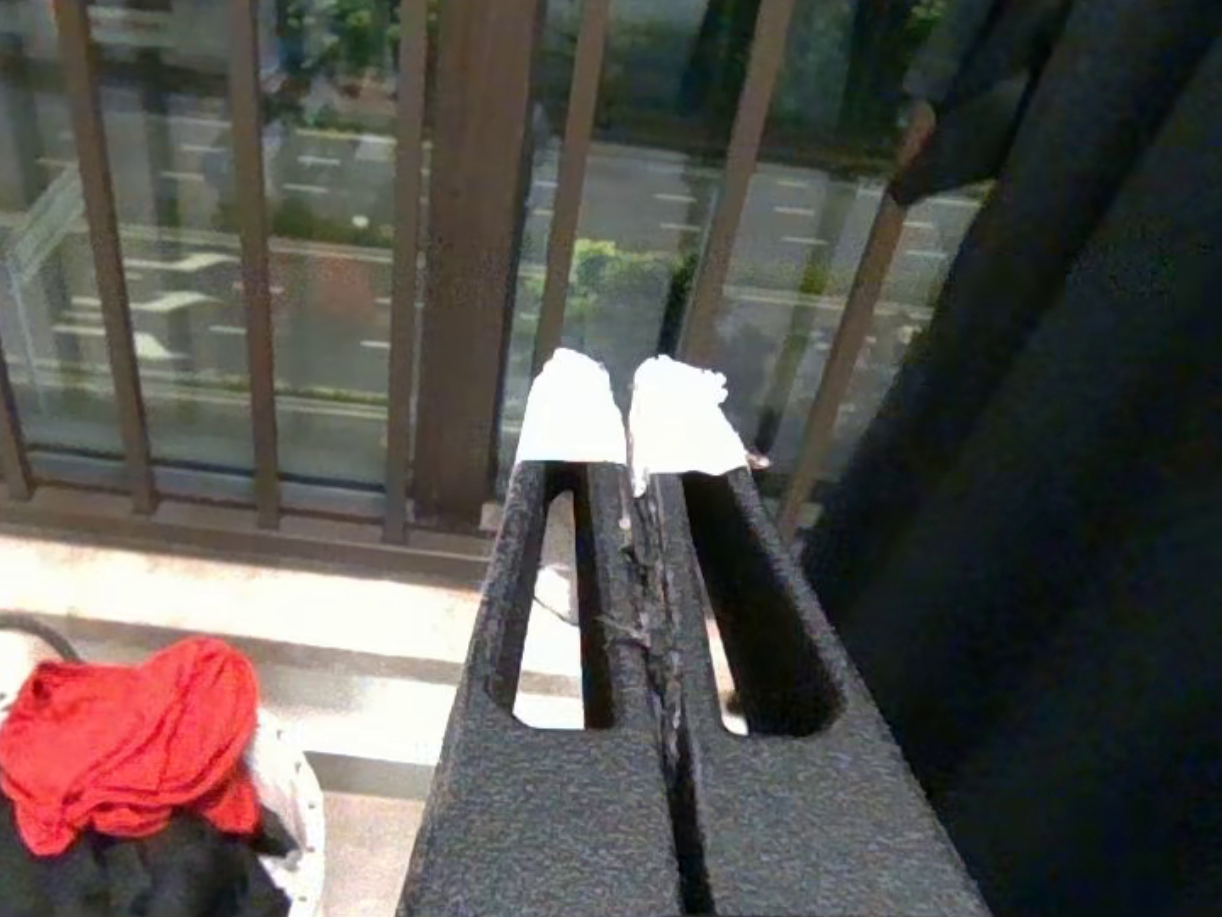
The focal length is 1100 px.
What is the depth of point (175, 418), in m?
1.097
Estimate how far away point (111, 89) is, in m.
0.872
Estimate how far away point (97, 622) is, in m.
1.098
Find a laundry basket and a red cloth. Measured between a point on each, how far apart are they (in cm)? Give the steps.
Laundry basket: at (292, 841), depth ≈ 94.2 cm
Red cloth: at (126, 739), depth ≈ 88.9 cm
Offset across the image ≈ 16.1 cm
Depth offset = 94.2 - 88.9 = 5.3 cm
Distance = sqrt(offset across the image^2 + depth offset^2) = sqrt(16.1^2 + 5.3^2) = 16.9 cm
